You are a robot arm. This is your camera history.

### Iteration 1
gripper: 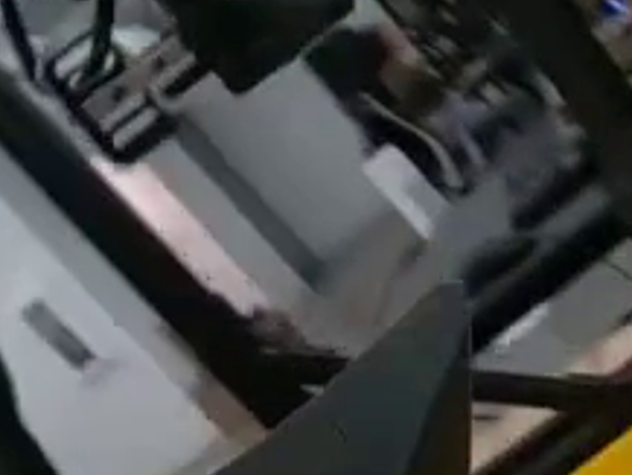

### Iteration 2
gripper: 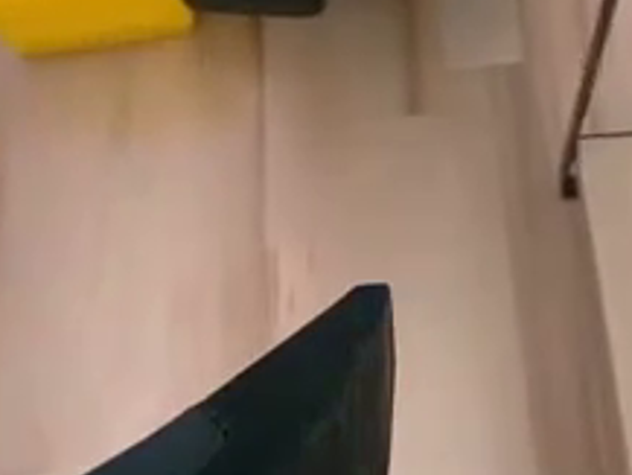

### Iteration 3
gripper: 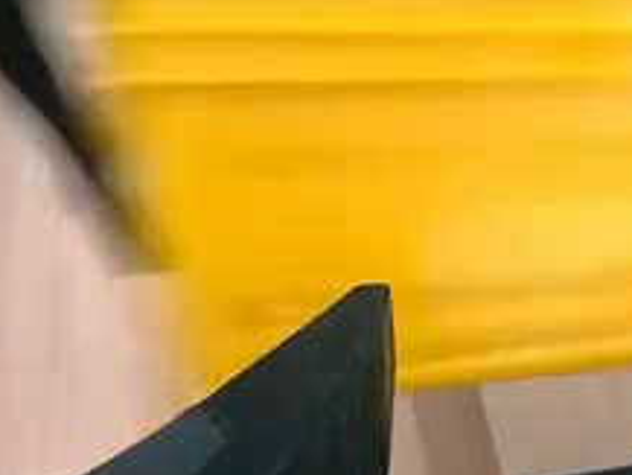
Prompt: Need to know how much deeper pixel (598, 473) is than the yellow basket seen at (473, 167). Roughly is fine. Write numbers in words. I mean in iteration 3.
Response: Twenty-two centimetres.

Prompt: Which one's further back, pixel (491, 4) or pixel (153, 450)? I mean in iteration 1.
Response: Pixel (153, 450).

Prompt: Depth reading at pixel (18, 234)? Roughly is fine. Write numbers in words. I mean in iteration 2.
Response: Forty-eight centimetres.

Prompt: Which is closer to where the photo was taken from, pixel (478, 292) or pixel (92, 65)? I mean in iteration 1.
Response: Pixel (92, 65).

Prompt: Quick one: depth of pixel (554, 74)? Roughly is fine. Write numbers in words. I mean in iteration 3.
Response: Seventeen centimetres.

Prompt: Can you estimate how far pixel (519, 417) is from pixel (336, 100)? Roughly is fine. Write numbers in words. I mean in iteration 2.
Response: Eighteen centimetres.

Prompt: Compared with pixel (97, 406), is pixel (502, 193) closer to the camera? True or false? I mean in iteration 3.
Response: True.

